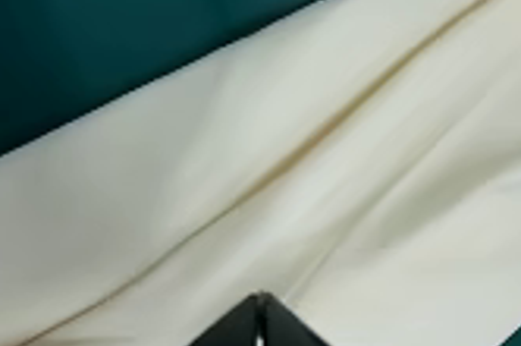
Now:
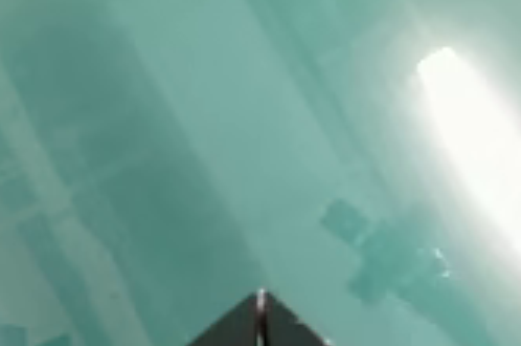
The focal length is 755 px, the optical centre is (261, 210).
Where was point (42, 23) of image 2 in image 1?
out of view
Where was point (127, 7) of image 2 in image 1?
out of view
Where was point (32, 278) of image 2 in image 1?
out of view
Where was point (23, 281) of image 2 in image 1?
out of view
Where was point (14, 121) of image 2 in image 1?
out of view
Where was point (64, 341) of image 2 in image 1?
out of view
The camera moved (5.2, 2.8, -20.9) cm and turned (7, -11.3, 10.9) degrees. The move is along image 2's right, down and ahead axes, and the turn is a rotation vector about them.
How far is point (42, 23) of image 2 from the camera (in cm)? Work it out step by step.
Same point in image 1: out of view, so can't triangulate
Estimated depth ≈ 52.0 cm
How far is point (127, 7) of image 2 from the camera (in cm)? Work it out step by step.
Same point in image 1: out of view, so can't triangulate
Estimated depth ≈ 54.3 cm
